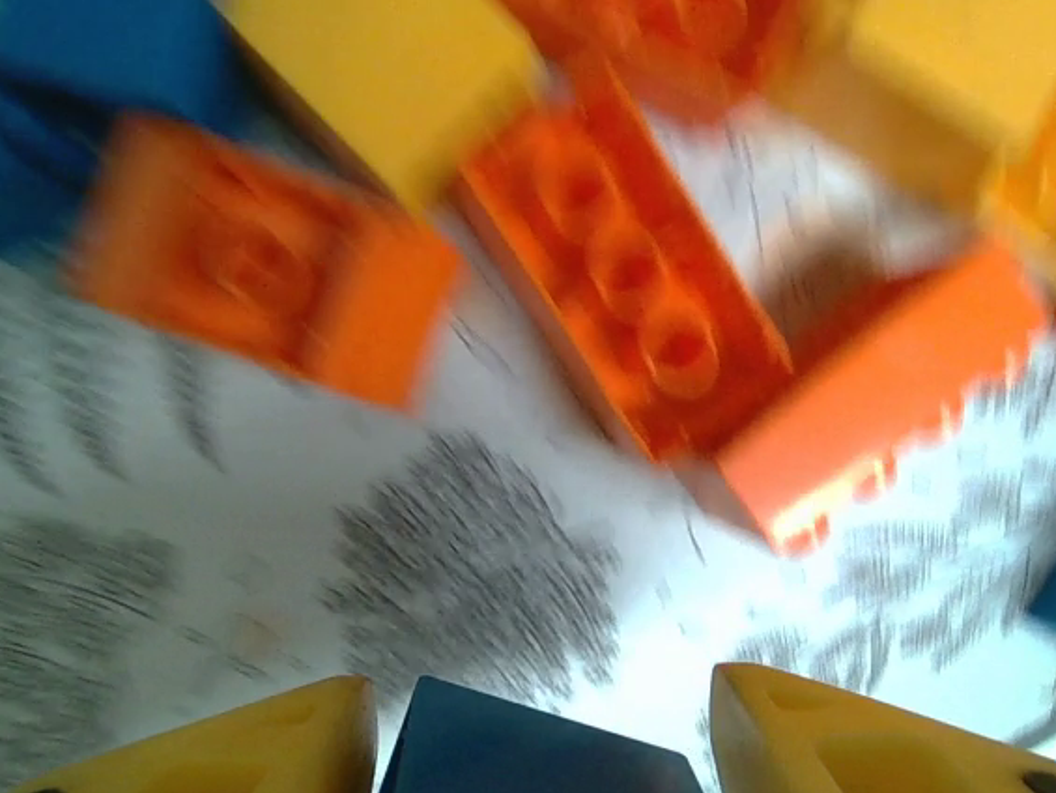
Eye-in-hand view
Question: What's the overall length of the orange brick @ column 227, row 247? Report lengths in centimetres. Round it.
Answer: Approximately 6 centimetres

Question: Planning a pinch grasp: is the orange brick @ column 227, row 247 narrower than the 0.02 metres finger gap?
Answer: No

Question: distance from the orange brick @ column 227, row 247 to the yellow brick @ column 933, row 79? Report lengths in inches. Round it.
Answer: Approximately 5 inches

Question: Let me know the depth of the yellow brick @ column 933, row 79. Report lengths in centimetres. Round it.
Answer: Approximately 12 centimetres

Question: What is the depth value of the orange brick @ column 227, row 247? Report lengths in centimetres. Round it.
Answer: Approximately 12 centimetres

